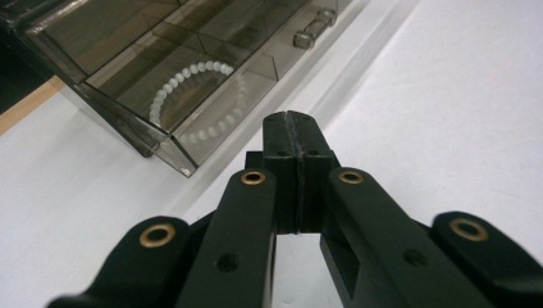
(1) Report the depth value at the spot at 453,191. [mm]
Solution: About 138 millimetres from the camera.
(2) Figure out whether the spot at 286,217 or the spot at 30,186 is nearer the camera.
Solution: The spot at 286,217, by the look of it.
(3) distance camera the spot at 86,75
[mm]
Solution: 153 millimetres from the camera.
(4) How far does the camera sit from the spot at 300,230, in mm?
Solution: 93 millimetres.
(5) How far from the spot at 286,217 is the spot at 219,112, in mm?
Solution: Somewhere around 74 millimetres.
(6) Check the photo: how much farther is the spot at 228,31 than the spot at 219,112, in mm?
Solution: 76 millimetres farther.
